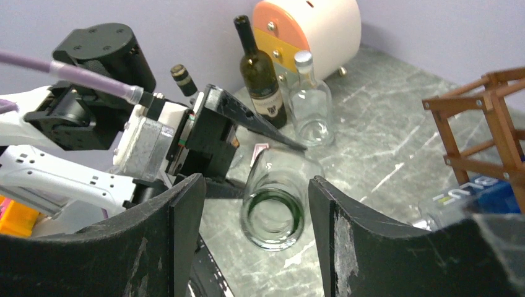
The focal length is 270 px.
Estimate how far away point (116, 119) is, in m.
0.297
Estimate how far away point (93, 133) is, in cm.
28.3
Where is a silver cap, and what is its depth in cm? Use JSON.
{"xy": [303, 58], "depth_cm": 48.3}
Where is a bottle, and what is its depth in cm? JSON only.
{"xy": [257, 70], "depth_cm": 56.8}
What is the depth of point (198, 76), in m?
0.764
